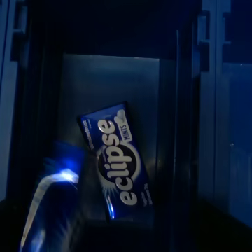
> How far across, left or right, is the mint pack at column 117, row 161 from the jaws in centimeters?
0.5cm right.
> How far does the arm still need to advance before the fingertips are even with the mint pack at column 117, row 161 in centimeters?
6.4cm.
